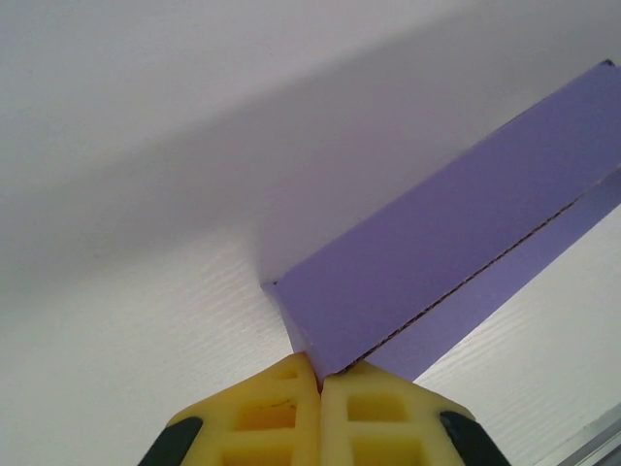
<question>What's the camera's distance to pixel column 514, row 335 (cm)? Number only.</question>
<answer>24.2</answer>
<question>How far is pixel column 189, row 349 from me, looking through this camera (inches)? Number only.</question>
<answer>7.7</answer>
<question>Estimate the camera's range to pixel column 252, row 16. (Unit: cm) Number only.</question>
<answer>20.8</answer>
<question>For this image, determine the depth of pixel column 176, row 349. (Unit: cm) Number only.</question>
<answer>19.4</answer>
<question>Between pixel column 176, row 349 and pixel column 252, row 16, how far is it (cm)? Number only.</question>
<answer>18.3</answer>
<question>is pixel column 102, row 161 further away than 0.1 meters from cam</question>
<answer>yes</answer>
